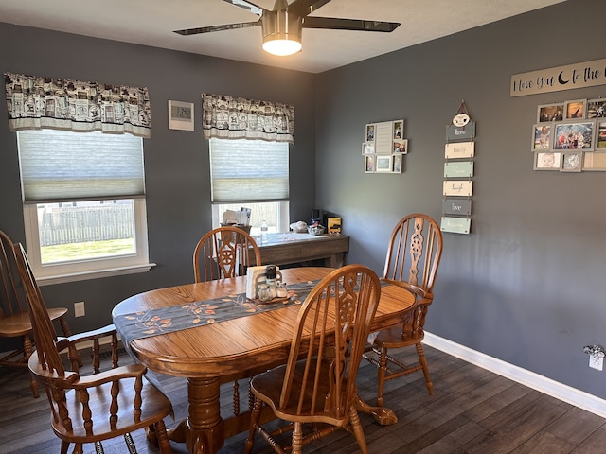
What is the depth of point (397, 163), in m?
3.576
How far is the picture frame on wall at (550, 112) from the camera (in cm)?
257.9
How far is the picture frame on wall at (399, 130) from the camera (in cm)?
354.4
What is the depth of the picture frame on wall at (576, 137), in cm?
247.7
